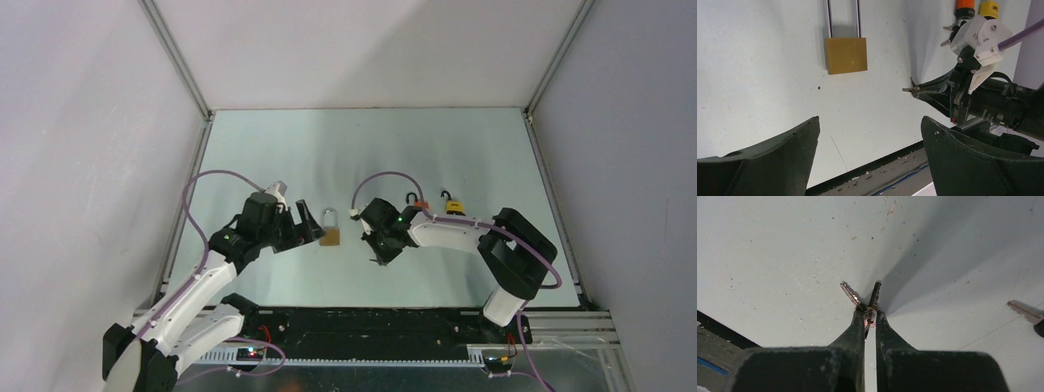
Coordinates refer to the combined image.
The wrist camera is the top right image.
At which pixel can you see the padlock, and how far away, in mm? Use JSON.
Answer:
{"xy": [846, 55], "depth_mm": 227}

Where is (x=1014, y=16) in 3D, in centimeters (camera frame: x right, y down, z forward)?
(42.4, -24.1, 51.7)

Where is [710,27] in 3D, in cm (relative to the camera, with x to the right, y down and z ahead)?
(-14.8, -6.5, 16.1)

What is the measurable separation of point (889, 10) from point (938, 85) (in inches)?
5.44

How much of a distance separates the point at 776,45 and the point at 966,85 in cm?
22.7

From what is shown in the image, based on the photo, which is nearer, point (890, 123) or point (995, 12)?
point (890, 123)

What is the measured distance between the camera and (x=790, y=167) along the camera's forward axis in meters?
0.095

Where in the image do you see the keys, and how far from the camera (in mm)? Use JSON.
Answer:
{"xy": [917, 88], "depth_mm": 325}

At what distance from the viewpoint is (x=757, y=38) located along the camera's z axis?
18.2 cm

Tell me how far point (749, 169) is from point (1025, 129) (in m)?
0.268

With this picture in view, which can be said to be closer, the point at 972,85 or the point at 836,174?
the point at 972,85

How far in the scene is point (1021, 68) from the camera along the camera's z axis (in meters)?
0.638

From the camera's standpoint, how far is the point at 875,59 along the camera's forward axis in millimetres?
273

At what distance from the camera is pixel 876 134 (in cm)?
31.2

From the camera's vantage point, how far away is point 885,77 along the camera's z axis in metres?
0.292

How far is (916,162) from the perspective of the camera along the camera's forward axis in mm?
396

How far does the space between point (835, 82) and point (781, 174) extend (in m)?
0.169

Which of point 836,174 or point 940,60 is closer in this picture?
point 836,174

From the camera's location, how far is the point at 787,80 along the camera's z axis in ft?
0.685
